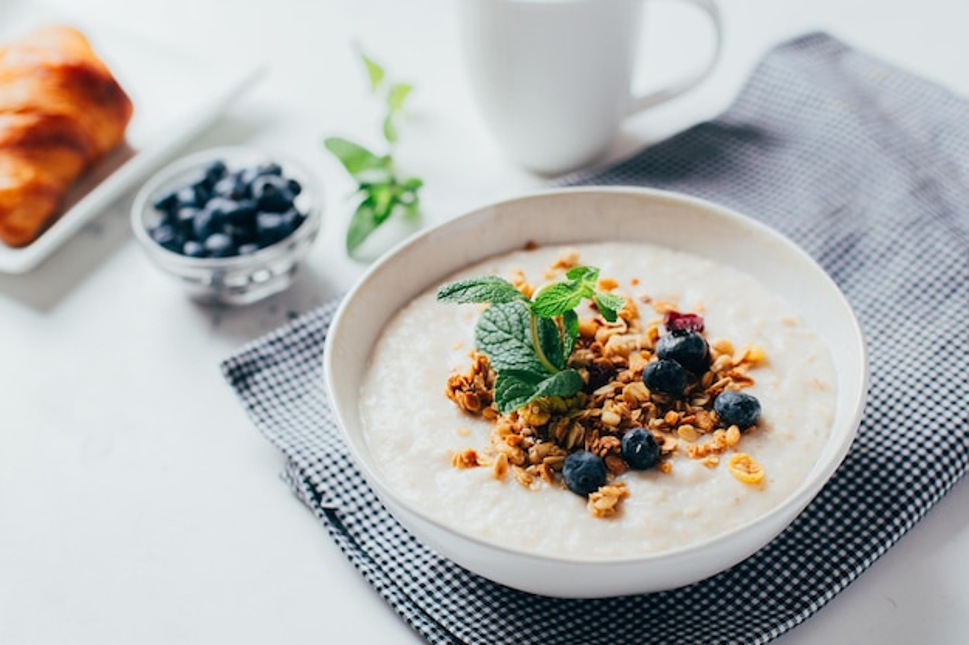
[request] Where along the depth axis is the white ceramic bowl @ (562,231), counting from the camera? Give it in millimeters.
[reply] 623 mm.
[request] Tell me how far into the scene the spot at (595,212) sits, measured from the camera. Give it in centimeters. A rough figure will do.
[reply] 62 cm.
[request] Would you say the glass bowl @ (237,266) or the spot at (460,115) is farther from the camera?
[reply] The spot at (460,115).
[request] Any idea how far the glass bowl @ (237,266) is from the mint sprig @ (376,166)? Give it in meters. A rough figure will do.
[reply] 0.09 m.
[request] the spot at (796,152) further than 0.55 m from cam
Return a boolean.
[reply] True
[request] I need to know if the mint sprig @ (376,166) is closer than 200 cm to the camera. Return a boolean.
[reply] True
